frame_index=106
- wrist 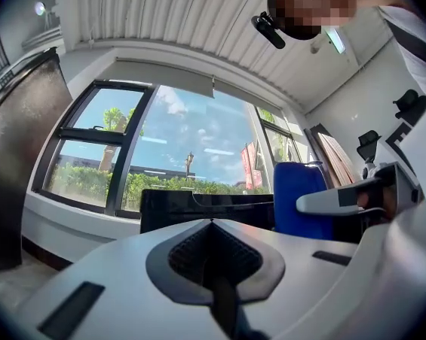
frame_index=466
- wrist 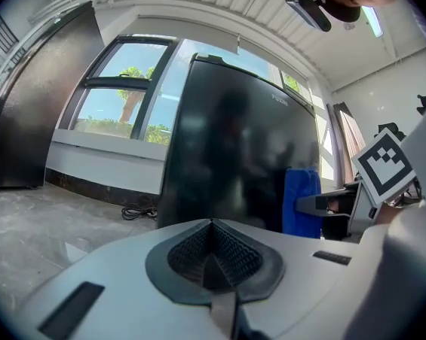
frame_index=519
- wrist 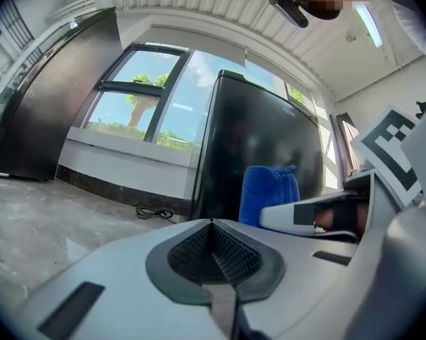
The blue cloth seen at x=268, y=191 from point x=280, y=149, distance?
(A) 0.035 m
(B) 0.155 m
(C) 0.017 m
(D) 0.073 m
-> B
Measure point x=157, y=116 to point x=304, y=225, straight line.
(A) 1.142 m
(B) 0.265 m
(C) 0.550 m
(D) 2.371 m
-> A
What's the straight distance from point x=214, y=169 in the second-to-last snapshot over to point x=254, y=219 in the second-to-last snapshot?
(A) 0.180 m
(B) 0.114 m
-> B
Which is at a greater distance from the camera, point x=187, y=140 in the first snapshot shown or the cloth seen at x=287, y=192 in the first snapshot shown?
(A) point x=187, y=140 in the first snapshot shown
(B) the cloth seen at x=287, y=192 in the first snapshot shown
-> A
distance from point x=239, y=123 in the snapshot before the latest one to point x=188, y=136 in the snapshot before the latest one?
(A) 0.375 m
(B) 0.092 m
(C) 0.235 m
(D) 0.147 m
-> B
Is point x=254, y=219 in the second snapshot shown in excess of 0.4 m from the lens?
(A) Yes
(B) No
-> B
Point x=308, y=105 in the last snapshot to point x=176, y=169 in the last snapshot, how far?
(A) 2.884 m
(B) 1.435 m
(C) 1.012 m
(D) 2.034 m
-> A
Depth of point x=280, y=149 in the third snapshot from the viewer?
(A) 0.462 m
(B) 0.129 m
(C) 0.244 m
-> C
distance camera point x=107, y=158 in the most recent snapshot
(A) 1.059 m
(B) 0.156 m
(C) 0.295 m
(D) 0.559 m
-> D
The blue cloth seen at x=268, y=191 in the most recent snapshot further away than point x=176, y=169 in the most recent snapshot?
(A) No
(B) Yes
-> A
